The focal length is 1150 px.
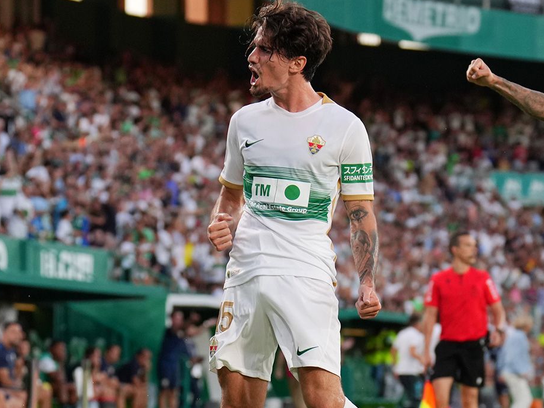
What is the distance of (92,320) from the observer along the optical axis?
1959 cm

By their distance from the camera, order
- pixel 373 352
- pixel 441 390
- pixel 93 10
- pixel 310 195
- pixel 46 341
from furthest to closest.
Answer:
pixel 93 10, pixel 373 352, pixel 46 341, pixel 441 390, pixel 310 195

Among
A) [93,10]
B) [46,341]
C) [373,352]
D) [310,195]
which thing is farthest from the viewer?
[93,10]

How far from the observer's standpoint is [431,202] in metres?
29.9

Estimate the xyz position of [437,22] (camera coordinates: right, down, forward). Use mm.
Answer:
(4428, -4861, 30624)

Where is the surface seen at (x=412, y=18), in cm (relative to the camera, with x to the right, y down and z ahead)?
(370, -488, 3018)

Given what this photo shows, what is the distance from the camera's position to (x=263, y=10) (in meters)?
5.50

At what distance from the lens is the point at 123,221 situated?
66.5 ft

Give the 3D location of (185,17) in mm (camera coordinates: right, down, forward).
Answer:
(-2493, -5394, 33322)

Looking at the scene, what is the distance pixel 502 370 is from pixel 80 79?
39.6ft

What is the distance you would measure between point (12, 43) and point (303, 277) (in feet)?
64.5

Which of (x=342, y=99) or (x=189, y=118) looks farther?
(x=342, y=99)

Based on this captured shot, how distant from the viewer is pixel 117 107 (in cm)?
2423

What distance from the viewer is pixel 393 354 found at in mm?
19752

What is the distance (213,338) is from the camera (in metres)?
5.45

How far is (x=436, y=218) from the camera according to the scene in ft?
95.5

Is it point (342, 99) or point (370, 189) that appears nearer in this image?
point (370, 189)

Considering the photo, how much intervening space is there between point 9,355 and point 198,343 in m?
7.05

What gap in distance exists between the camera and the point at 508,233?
30411 millimetres

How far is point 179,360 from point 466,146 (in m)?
18.5

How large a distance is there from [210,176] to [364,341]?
15.2 ft

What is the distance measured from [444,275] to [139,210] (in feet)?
33.4

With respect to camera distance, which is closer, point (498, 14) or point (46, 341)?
point (46, 341)
